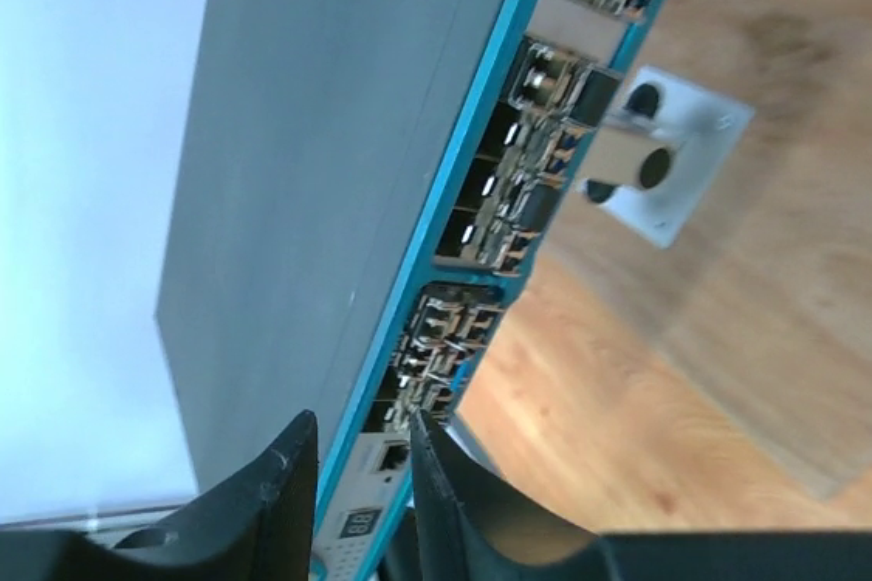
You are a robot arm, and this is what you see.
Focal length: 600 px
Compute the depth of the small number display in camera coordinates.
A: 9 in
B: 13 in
A
